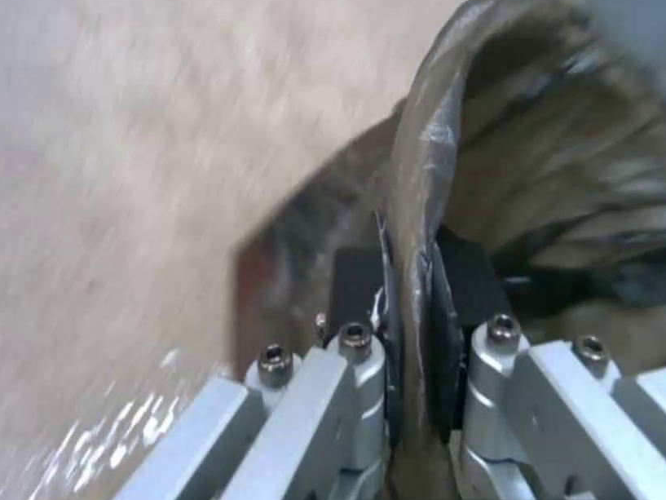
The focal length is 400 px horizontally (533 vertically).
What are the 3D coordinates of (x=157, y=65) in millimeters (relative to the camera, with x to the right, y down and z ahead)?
(-203, -160, 467)

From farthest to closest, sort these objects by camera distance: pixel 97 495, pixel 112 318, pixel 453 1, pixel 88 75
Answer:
pixel 453 1 → pixel 88 75 → pixel 112 318 → pixel 97 495

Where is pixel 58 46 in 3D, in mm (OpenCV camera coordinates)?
(-300, -167, 443)

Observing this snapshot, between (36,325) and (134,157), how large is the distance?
14.8 cm

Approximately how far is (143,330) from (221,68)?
258mm

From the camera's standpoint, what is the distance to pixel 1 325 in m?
0.332

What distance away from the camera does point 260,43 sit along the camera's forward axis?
52.0 centimetres

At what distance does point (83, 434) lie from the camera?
317mm

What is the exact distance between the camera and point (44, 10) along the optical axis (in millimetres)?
455

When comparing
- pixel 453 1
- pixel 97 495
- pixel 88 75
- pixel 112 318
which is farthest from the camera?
pixel 453 1

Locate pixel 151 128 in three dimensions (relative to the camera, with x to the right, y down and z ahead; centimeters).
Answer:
(-19.5, -9.8, 43.5)

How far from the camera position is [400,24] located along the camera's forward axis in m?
0.610

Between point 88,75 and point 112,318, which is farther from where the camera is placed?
point 88,75

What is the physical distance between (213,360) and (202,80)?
0.840 ft

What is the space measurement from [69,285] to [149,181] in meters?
0.103

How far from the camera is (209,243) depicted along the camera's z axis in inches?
15.91

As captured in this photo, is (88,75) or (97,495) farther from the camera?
(88,75)

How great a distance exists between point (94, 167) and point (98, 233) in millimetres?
58

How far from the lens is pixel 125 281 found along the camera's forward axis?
0.370m

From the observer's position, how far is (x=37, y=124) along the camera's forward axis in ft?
1.324

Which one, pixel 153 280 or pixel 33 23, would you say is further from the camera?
pixel 33 23

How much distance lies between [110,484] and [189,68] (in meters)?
0.339

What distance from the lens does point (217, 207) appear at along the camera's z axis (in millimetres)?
421
